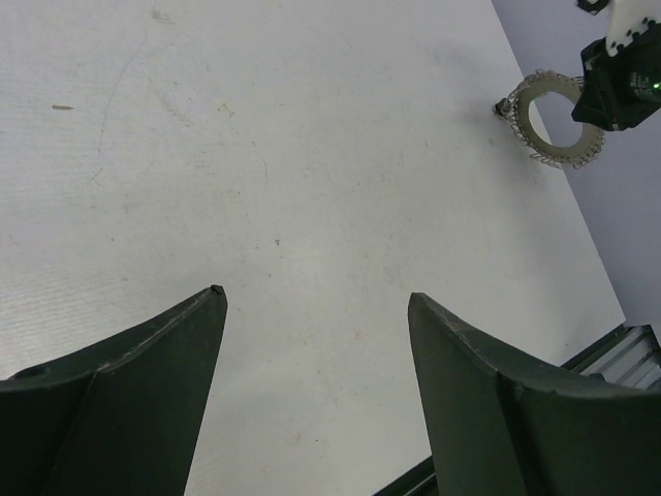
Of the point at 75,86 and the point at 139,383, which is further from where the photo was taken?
the point at 75,86

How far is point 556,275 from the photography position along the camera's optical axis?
0.57m

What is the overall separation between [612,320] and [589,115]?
329 millimetres

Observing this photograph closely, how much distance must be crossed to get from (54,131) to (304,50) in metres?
0.26

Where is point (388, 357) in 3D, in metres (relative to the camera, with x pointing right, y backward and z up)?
(0.056, -0.376, -0.096)

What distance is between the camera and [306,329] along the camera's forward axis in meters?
0.34

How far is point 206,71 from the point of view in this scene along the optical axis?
1.187ft

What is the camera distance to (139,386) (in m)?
0.09

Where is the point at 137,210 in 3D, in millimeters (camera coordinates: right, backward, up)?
(-139, -295, 31)

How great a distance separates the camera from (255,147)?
1.201ft

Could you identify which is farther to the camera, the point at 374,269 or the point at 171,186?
the point at 374,269

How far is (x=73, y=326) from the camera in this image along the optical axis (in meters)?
0.25

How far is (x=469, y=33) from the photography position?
0.65 meters

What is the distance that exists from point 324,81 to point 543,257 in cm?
38.5

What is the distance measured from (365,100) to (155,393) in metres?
0.43

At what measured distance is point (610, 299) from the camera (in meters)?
0.64

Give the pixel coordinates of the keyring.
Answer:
[551, 117]

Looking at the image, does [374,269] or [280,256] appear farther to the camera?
[374,269]
